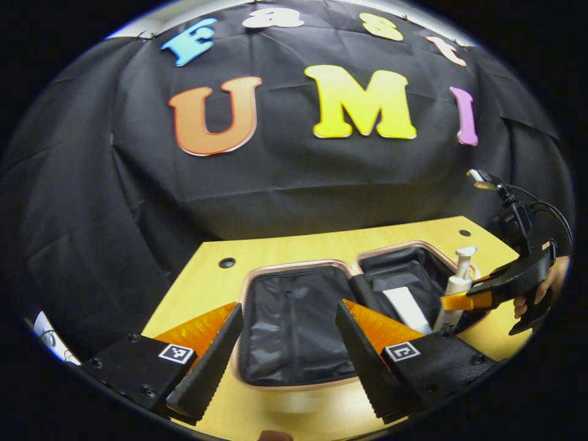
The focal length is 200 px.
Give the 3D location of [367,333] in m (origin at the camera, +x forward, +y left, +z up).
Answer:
(0.090, -0.043, -0.074)

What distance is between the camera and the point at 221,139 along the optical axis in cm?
50.7

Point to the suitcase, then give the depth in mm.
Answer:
[294,324], 286 mm

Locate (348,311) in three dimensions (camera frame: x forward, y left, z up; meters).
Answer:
(0.121, -0.039, -0.073)

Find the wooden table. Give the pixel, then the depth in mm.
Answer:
(195, 294), 399 mm

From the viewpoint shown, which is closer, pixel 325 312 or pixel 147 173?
pixel 325 312

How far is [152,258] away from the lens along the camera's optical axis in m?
0.60

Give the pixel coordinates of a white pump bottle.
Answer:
(456, 288)

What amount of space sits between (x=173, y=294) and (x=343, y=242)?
0.51 meters

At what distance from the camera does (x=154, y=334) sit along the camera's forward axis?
0.26 meters

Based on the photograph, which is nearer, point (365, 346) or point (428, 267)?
point (365, 346)

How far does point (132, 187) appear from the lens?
0.51 meters

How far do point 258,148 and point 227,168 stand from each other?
11.2 centimetres

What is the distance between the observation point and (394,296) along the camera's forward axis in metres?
0.33

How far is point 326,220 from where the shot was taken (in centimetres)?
61.7

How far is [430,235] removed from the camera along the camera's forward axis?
0.54 meters

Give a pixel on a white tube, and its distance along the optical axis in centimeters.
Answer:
(407,308), 29.2 centimeters

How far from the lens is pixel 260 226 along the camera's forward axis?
0.62 m

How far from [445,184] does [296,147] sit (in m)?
0.57

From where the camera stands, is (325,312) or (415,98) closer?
(325,312)

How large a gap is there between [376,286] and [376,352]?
348mm
